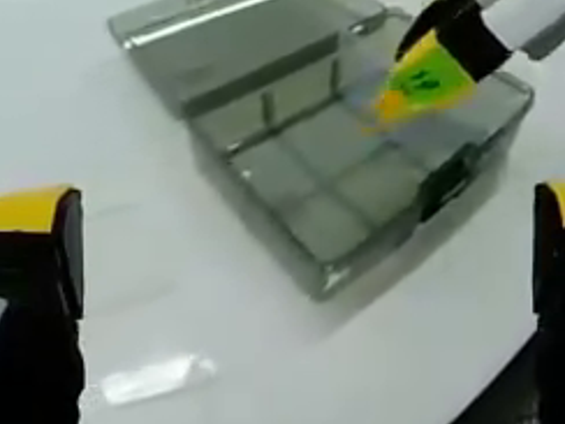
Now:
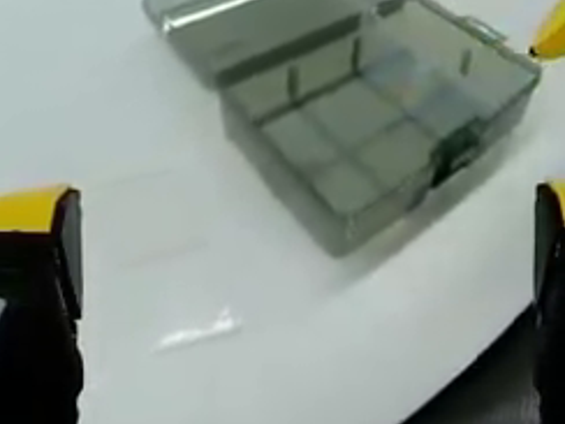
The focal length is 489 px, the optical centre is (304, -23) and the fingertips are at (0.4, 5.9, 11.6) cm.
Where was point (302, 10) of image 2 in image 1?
[276, 30]
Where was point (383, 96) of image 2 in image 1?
[364, 121]
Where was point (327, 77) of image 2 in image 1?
[304, 102]
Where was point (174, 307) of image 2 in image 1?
[145, 355]
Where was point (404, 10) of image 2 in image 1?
[384, 28]
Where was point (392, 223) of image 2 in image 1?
[377, 263]
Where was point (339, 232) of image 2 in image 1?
[318, 277]
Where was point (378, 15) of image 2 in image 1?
[357, 34]
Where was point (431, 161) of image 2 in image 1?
[419, 193]
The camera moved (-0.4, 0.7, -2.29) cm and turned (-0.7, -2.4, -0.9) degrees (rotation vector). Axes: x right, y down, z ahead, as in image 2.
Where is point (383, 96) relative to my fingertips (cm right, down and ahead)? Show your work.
Match in image 1: (364, 121)
Lens distortion: too large to triangulate
Estimated depth ≈ 31.6 cm
Right of the camera ≈ 5.2 cm
Down from the camera ≈ 7.9 cm
Offset = (right, down, depth) - fingertips = (5.2, 7.9, 31.6) - (0.4, 5.9, 11.6) = (4.8, 2.0, 20.0) cm
Between the fingers? no
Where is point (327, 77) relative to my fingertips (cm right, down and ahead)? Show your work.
Match in image 1: (304, 102)
Lens distortion: small
Without the rotation = (304, 102) rotated by (0.7, 2.4, 0.9) degrees = (323, 96)
Disparity in y = 96 - 77 = 19 px
Pixels from centre = 96 - (-23) = 119 px
Depth = (focal length · move down - pixels from centre · move ahead) / disparity = (489 · 0.7 - 119 · (-2.29)) / 19 = (342.3 - (-272.51)) / 19 = 614.81 / 19 = 32.4 cm
Right of the camera = (x - centre x) · depth / focal length = (327 - 304) · 32.4 / 489 = 1.5 cm
Down from the camera = (y - centre y) · depth / focal length = (77 - (-23)) · 32.4 / 489 = 6.6 cm
Offset = (right, down, depth) - fingertips = (1.5, 6.6, 32.4) - (0.4, 5.9, 11.6) = (1.1, 0.7, 20.8) cm
Between the fingers? no
